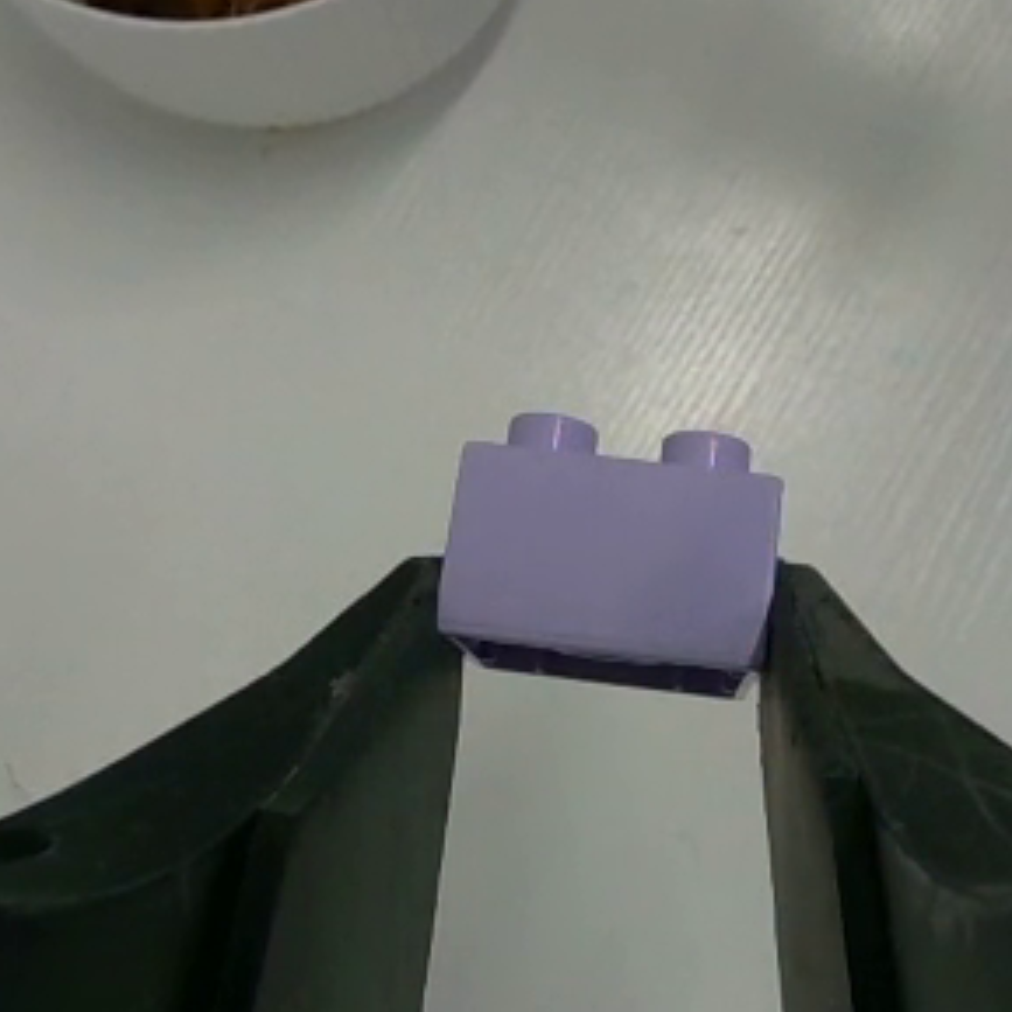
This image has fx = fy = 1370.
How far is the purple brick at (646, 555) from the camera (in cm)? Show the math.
Actual span: about 3.1 cm
Endpoints: (449, 530), (776, 573)
Span in the image = sqrt((776 - 449)^2 + (573 - 530)^2) = 330 px
Depth = focal length * actual span / span in the image = 1370 * 3.1 / 330 = 12.9 cm
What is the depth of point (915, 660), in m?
0.37
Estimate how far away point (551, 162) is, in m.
0.38
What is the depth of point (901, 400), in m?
0.38
